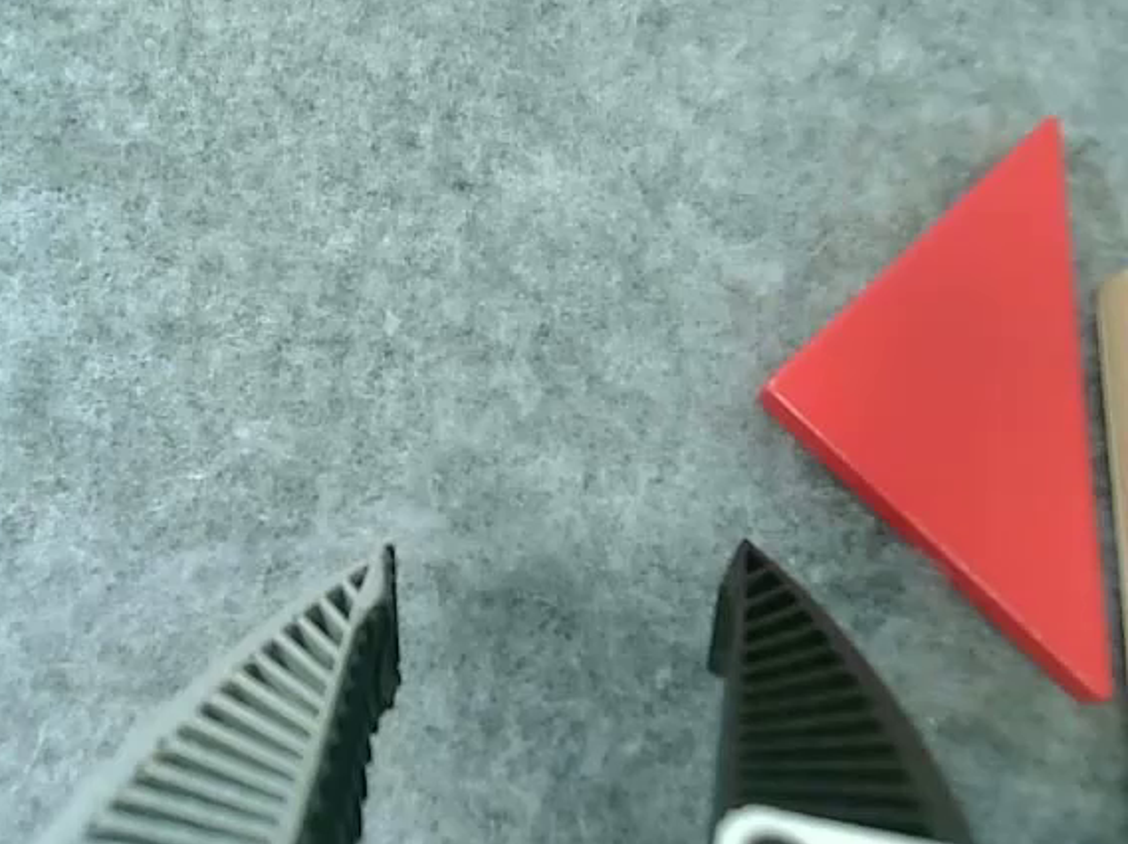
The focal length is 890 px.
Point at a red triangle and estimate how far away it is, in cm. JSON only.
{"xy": [970, 405], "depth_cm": 14.5}
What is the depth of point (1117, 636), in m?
0.142
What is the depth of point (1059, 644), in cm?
13.6
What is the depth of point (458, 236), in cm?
16.5
